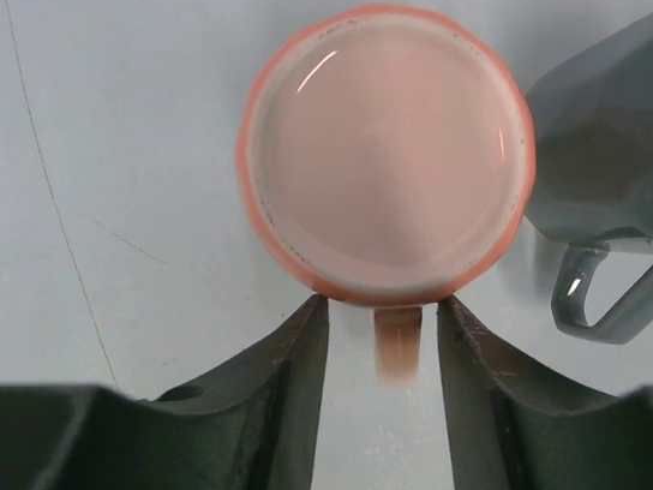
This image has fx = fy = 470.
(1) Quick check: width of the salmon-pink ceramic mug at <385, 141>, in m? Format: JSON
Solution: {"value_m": 0.078}
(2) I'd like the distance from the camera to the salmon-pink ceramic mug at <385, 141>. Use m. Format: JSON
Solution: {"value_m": 0.118}
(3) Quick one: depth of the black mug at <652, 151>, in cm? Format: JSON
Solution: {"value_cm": 11.8}
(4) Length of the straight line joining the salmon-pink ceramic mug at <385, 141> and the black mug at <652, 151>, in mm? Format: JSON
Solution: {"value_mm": 68}
